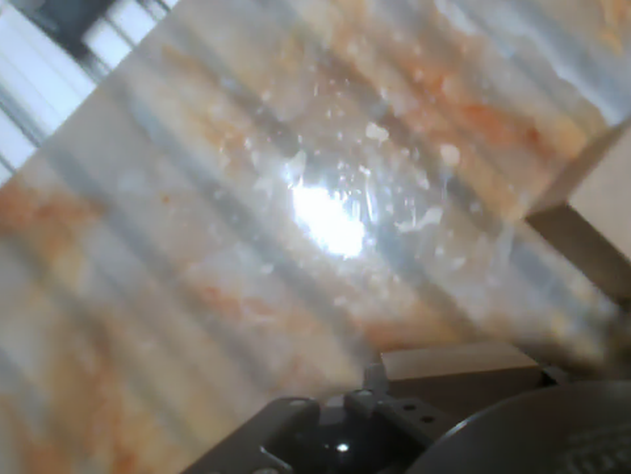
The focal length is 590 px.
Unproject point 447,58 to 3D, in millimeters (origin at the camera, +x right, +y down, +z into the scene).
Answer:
(68, -92, 304)

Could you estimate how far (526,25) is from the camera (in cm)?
30.1

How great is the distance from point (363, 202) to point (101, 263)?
13.7 centimetres

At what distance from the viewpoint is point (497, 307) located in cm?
29.3

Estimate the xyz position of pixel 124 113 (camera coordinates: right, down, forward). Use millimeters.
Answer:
(-99, -64, 318)

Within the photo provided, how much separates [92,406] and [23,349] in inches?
1.80

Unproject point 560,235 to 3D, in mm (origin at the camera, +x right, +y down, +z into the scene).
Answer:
(114, -1, 269)

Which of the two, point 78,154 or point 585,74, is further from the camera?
point 78,154

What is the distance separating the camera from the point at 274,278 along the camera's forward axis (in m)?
0.304

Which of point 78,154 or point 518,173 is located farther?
point 78,154

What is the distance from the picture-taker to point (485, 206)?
297 millimetres

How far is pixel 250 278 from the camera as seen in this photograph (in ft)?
1.001

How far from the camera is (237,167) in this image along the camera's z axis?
310 millimetres

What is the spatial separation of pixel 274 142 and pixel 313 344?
0.105 m

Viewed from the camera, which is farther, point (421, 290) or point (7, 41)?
point (7, 41)

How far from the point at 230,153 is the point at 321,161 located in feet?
0.154

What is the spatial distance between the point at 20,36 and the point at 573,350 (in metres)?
0.329

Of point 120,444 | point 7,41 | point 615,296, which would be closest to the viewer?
point 615,296

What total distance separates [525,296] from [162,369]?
18.6 centimetres

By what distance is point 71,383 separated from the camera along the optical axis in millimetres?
308

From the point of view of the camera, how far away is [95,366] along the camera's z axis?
0.308 m

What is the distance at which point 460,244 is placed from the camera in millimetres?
297

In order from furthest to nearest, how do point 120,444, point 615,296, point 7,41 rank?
point 7,41 > point 120,444 > point 615,296
